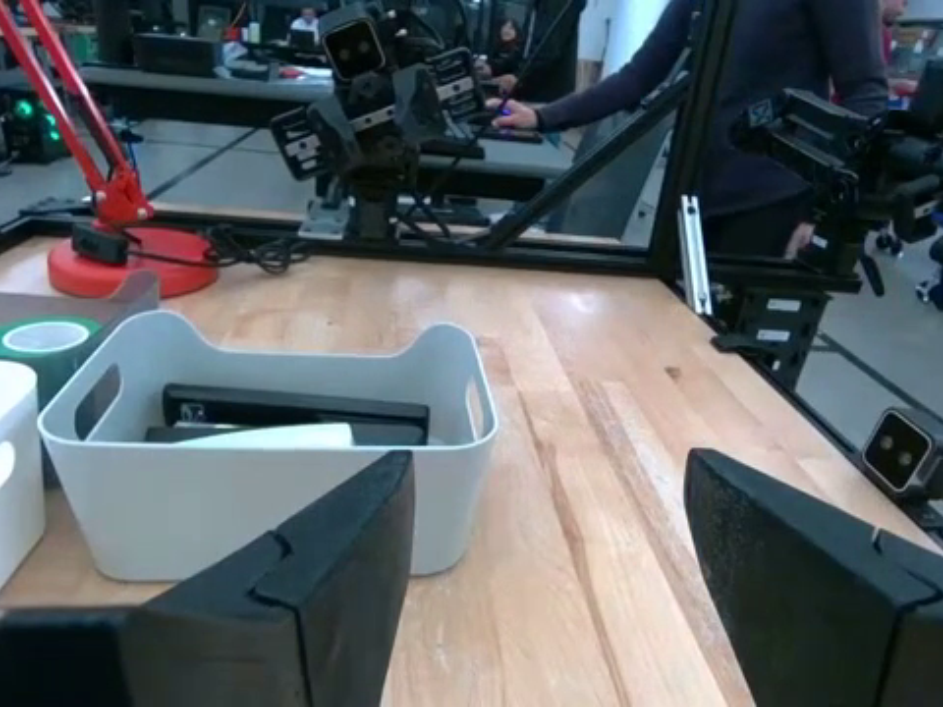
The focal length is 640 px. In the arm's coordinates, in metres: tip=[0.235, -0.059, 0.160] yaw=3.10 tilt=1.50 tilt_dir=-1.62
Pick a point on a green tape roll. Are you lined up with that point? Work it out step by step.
Green tape roll: pixel (40, 336)
Going straight down, the gripper lands: below the picture
Offset right in the picture: about -0.272 m
Offset up in the picture: about 0.259 m
Picture right, in the arm's axes = (cos(yaw), sin(yaw)) = (cos(3.10), sin(3.10)) = (-0.999, 0.042)
Picture up, in the arm's axes = (-sin(yaw), cos(yaw)) = (-0.042, -0.999)
Move = offset right * picture right + offset up * picture up = -0.272 * (-0.999, 0.042) + 0.259 * (-0.042, -0.999) = (0.261, -0.270) m
Target = tip + move = (0.235, -0.059) + (0.261, -0.270) = (0.496, -0.329) m
Distance to move = sqrt(0.261^2 + (-0.270)^2) = 0.376 m
Lined up (within 0.02 m)? 0.376 >= 0.02, so no
